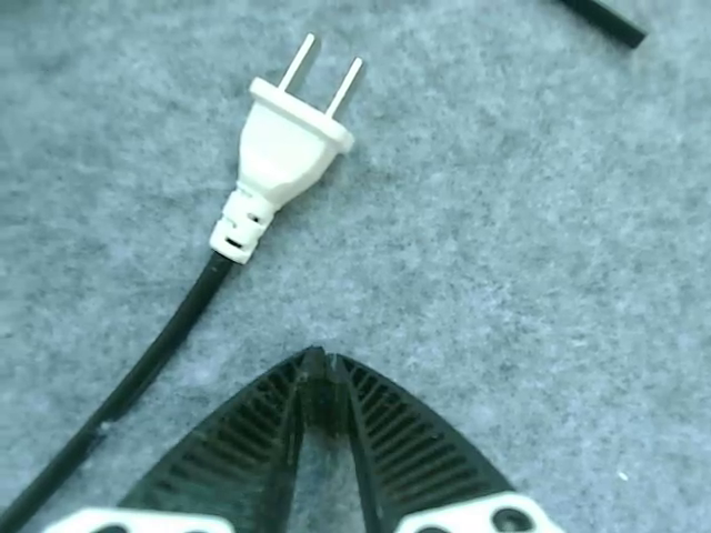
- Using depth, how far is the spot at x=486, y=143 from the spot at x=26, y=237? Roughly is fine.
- Close to 11cm.
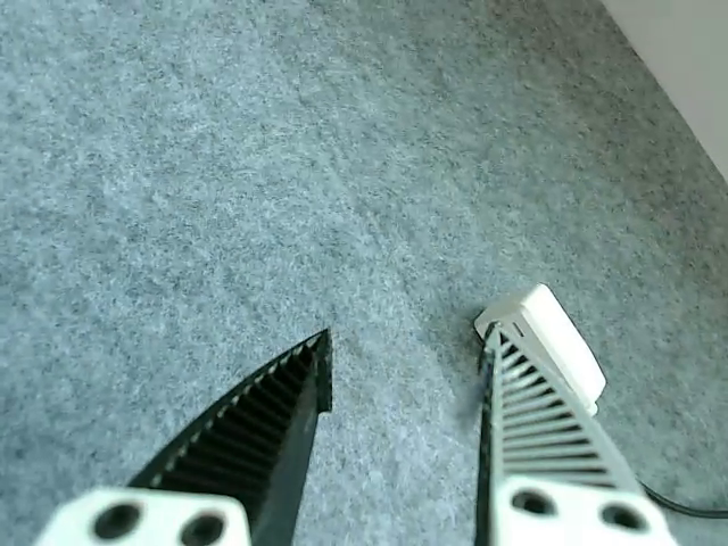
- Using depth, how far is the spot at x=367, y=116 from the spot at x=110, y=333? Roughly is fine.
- Close to 15cm.
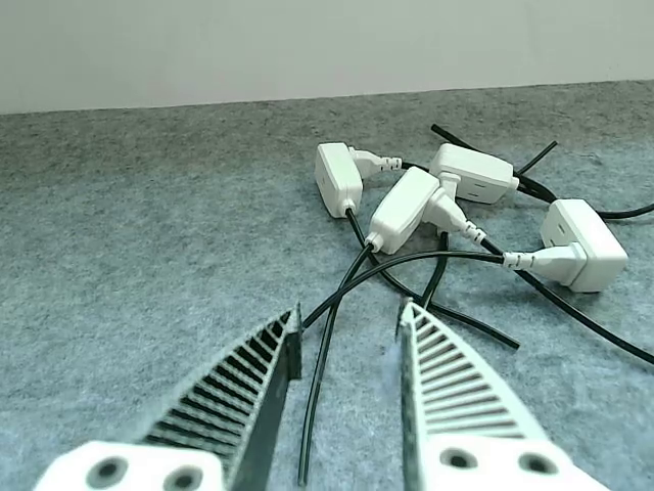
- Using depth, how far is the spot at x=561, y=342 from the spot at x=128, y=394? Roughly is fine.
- Close to 22cm.
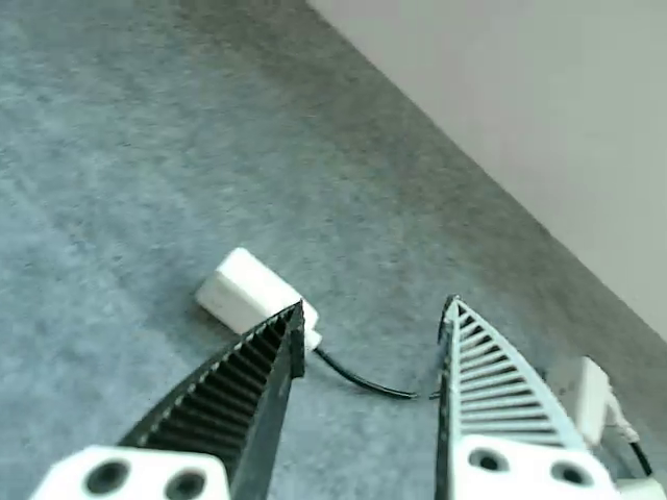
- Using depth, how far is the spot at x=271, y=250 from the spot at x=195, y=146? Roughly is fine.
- Close to 8cm.
